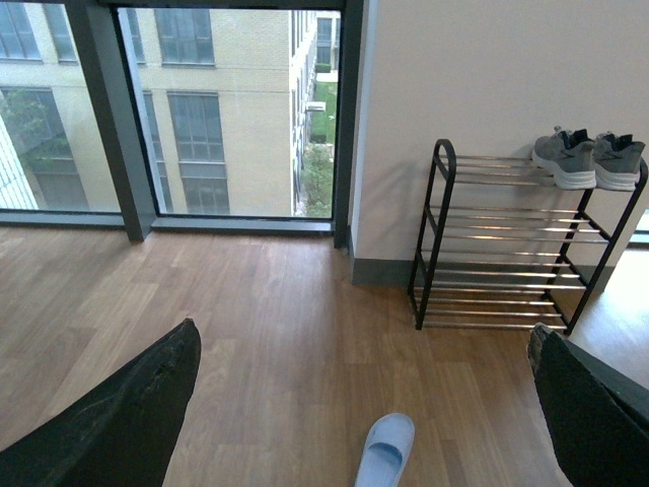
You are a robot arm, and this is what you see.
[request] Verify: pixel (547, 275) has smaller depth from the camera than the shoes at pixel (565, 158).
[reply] no
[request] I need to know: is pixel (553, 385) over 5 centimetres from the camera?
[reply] yes
